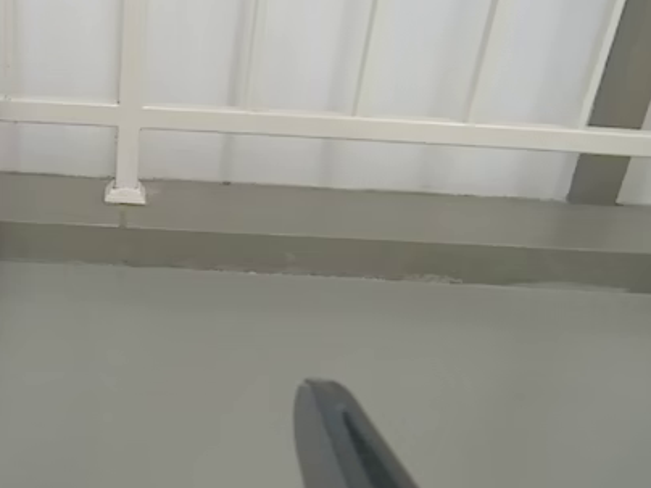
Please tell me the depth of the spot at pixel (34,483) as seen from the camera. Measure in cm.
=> 74.3cm
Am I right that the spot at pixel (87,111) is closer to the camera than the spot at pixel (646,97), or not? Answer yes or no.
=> yes
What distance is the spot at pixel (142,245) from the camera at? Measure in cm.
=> 126.1cm
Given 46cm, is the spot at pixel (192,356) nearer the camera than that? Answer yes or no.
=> no
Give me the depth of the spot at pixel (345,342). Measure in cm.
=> 114.2cm
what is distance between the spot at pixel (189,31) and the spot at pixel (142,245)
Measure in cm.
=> 34.9cm
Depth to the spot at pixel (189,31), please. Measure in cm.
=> 124.4cm
